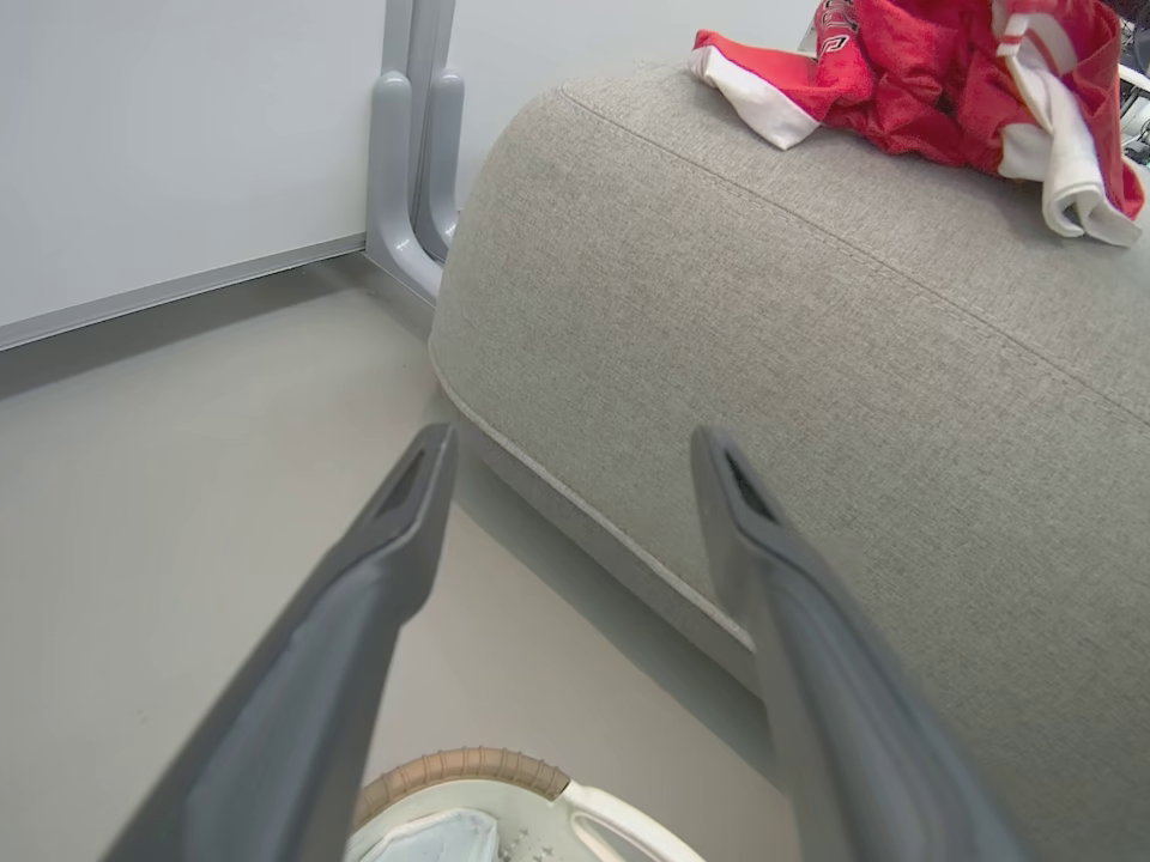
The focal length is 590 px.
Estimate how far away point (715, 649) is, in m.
0.376
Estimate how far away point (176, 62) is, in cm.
38.6
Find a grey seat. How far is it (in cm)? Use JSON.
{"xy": [867, 360], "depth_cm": 25.2}
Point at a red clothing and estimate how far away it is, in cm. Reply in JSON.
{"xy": [927, 83], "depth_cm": 26.5}
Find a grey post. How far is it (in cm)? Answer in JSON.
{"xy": [413, 157], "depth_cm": 59.8}
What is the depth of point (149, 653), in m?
0.350
